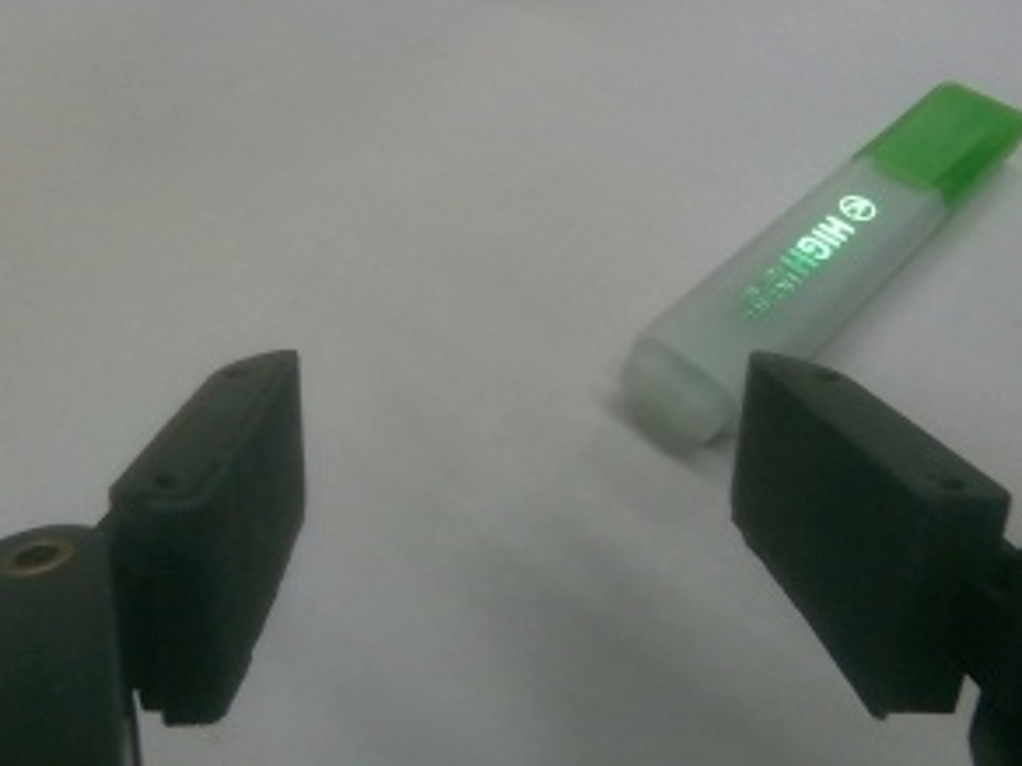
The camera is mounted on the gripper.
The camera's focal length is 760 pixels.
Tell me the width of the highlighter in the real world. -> About 2.6cm
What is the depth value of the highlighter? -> About 15.9cm
